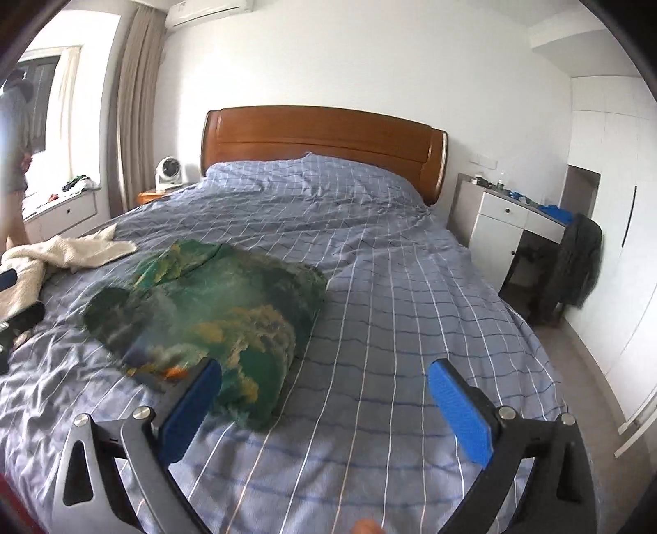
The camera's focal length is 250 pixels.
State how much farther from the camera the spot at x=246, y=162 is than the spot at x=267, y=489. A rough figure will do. 4ft
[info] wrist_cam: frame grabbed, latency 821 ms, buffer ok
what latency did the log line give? the log gives a latency of 821 ms.
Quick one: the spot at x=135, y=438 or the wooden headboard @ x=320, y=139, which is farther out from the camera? The wooden headboard @ x=320, y=139
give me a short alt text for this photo a gripper reaching over a bed with a crumpled green patterned cloth on it.
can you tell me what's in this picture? it's a bedroom seen from behind two gripper jaws with blue pads, with a bed in checked grey-blue bedding, a crumpled green patterned cloth on top, and a desk and white cabinets off to the right.
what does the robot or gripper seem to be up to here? it looks like it's about to handle or fold the cloth lying on the bed.
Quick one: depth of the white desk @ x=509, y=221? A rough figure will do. 4ft
